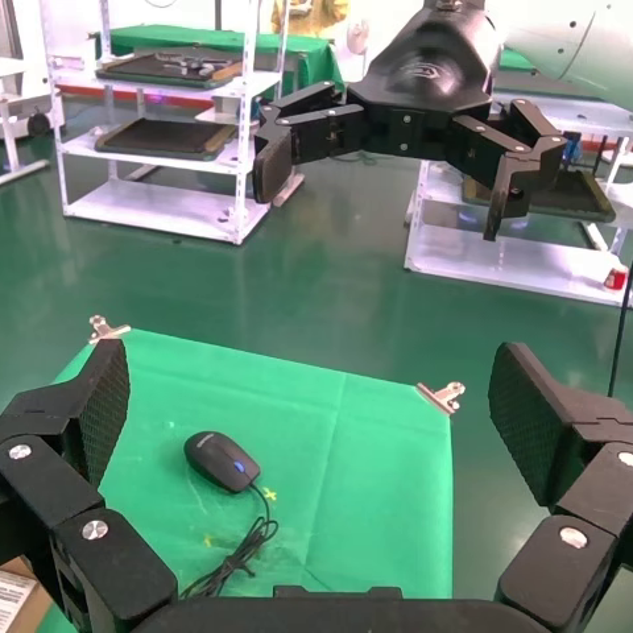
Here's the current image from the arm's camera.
Operator: Estimate how far from the lens the black mouse is. [millimeters] Format: JSON
Robot: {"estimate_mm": 607}
Operator: Tell me the width of the black mouse in the real world. [millimeters] Format: JSON
Robot: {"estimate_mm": 48}
Operator: How much does the black mouse measure along its longest side? [millimeters] Format: JSON
Robot: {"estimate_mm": 79}
